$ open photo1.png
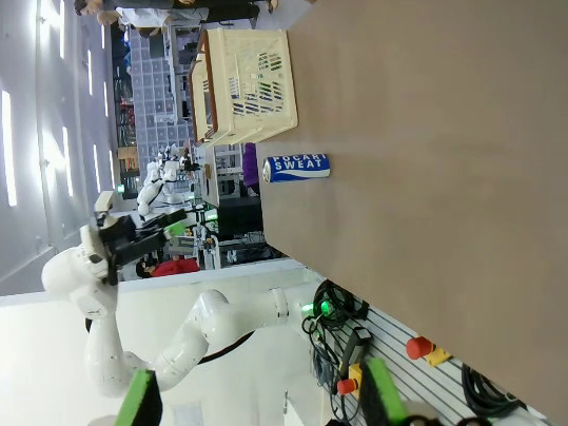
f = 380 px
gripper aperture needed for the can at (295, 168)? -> Around 2.0 inches
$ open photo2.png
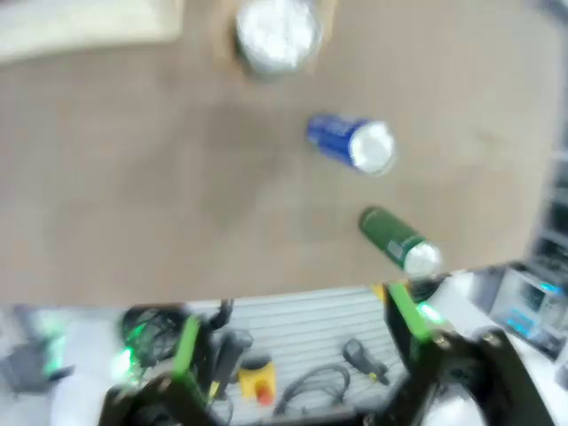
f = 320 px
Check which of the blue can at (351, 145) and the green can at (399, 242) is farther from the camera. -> The green can
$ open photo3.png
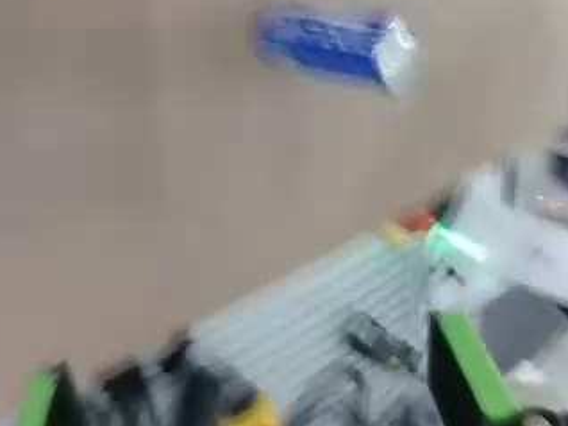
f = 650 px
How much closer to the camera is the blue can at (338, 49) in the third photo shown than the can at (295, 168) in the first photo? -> 10.3 inches
